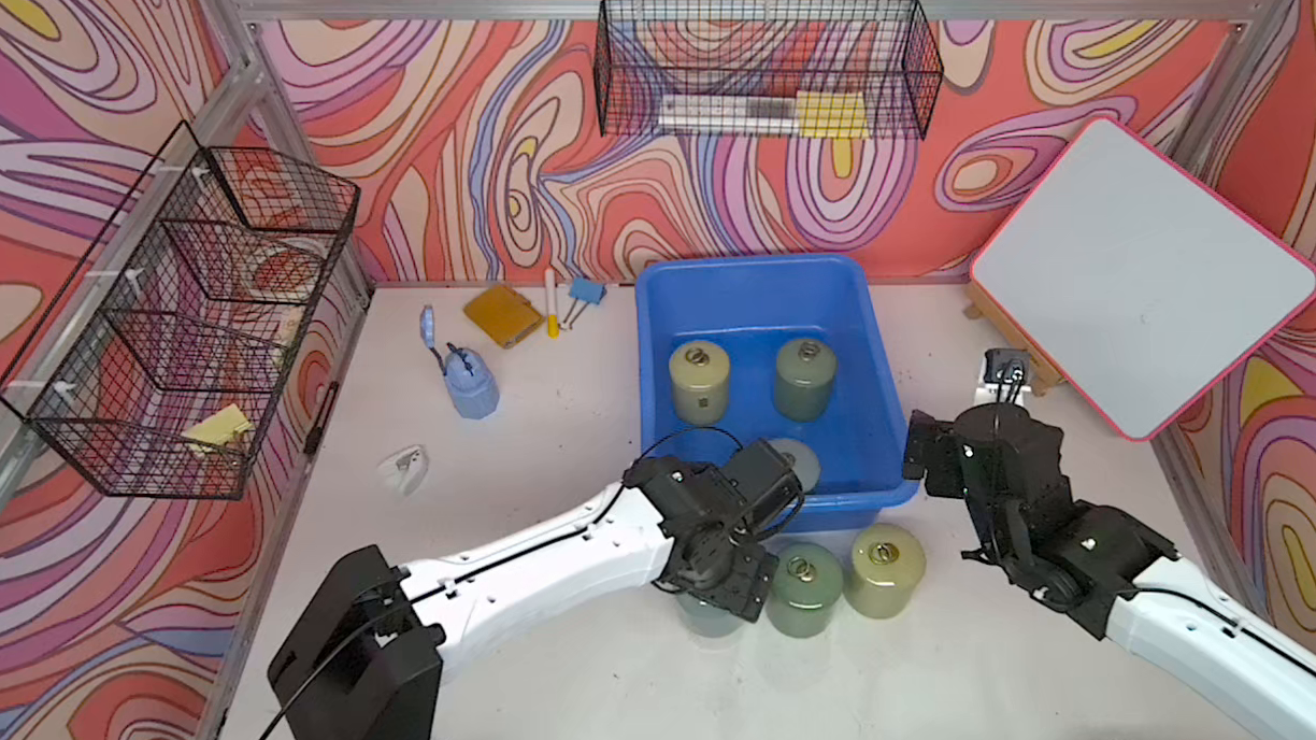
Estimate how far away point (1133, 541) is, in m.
0.55
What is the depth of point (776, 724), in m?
0.83
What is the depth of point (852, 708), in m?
0.83
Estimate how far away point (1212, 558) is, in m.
0.96
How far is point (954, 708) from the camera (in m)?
0.83
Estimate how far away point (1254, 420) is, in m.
0.96
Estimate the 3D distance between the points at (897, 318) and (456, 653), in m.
0.89
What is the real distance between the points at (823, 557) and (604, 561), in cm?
39.6
